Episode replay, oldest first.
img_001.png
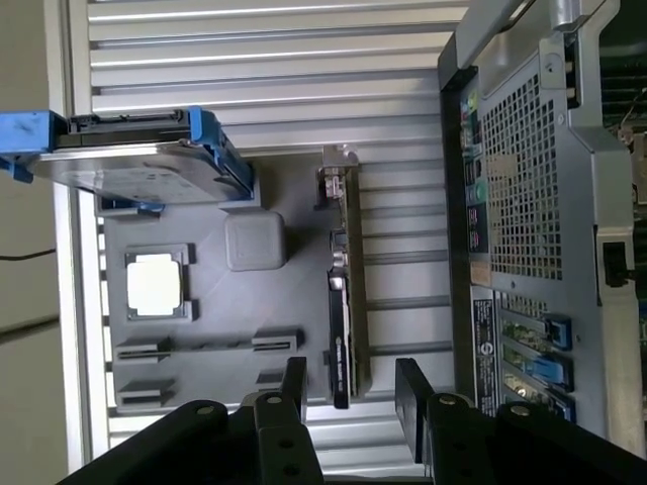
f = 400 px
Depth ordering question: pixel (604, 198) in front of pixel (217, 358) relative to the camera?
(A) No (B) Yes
B
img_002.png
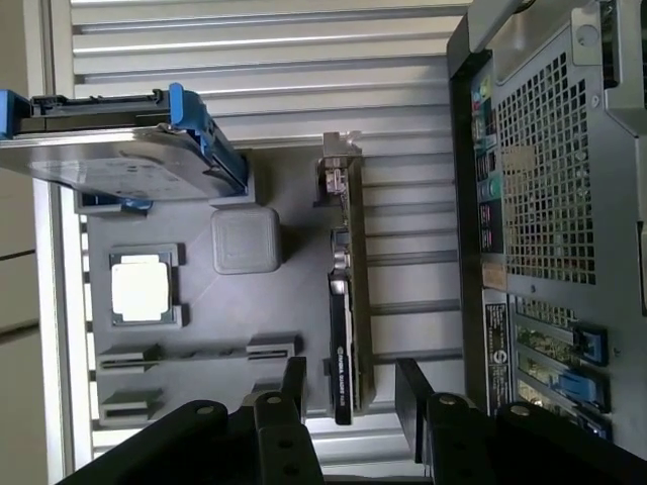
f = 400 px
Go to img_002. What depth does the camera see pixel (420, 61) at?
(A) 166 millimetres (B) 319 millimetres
B
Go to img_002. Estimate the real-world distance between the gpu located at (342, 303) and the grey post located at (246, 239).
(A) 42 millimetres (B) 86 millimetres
B
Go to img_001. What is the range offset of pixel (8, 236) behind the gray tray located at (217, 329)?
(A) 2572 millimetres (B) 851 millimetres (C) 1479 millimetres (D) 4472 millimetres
B
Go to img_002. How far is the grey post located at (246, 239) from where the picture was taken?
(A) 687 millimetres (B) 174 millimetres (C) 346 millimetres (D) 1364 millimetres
B
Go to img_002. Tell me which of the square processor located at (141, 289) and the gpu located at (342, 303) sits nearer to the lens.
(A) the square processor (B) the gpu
B
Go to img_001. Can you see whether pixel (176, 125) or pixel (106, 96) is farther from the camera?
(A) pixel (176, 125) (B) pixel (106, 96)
B
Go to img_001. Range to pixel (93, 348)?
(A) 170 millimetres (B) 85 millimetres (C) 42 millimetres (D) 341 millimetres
D
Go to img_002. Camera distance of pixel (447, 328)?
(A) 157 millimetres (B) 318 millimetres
B
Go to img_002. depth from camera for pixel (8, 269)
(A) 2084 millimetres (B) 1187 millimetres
B
